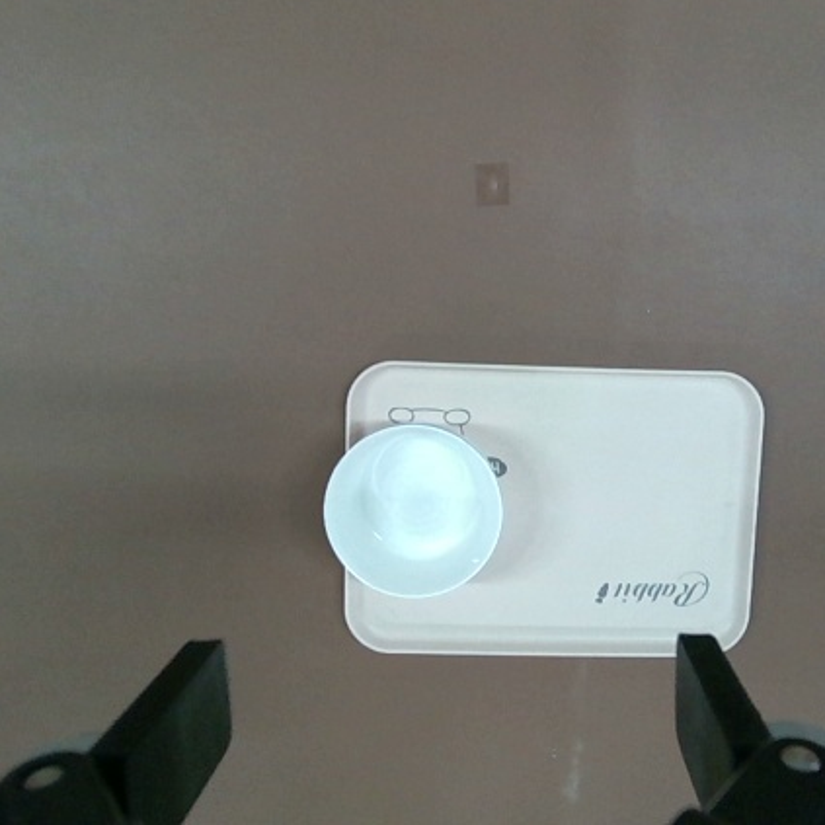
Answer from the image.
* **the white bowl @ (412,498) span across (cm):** 12.0
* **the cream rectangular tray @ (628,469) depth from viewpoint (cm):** 56.5
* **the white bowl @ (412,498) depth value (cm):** 54.5
